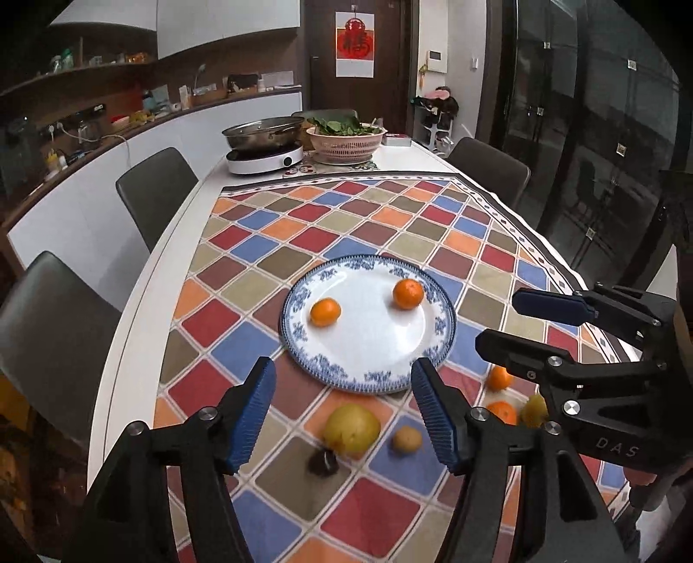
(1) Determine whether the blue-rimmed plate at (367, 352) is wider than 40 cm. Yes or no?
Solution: no
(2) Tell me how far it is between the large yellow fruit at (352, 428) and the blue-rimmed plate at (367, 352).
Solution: 10.9 cm
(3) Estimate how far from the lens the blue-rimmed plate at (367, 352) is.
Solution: 29.2 cm
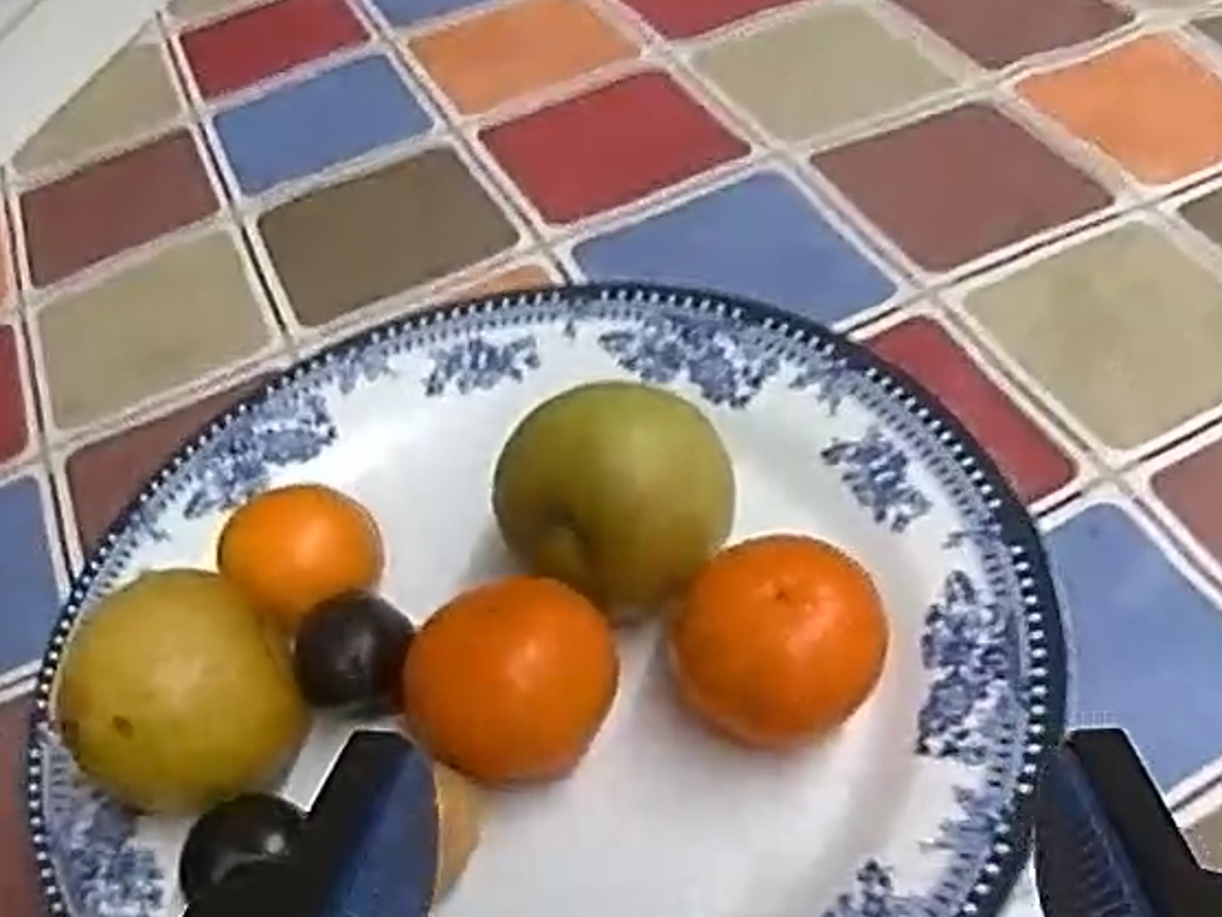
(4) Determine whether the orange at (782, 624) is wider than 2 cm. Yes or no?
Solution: yes
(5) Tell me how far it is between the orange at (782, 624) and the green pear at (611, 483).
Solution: 4.3 cm
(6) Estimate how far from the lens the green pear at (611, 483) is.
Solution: 25.5 cm
